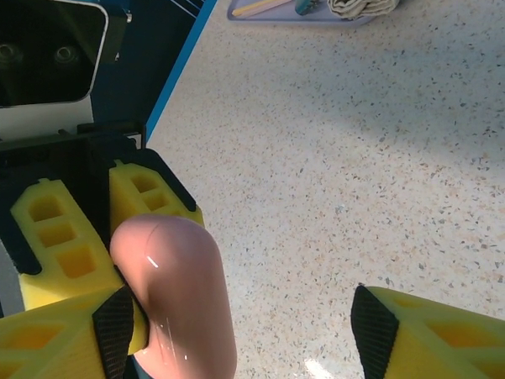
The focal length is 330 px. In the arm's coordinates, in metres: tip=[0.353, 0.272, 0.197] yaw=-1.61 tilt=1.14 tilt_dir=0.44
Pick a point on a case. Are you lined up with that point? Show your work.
Case: at (181, 299)
Going straight down, the gripper lands at: (448, 327)
Error right in the image ≈ -0.009 m
Error up in the image ≈ 0.001 m
Image right, in the arm's axes = (cos(yaw), sin(yaw)) = (cos(-1.61), sin(-1.61)) = (-0.039, -0.999)
Image up, in the arm's axes = (-sin(yaw), cos(yaw)) = (0.999, -0.039)
Move = error right × image right + error up × image up = -0.009 × (-0.039, -0.999) + 0.001 × (0.999, -0.039) = (0.001, 0.009) m
Target = tip + move = (0.353, 0.272) + (0.001, 0.009) = (0.354, 0.281) m
Distance to move = √(0.001² + 0.009²) = 0.009 m
Lined up (within 0.02 m)? 0.009 < 0.02, so yes
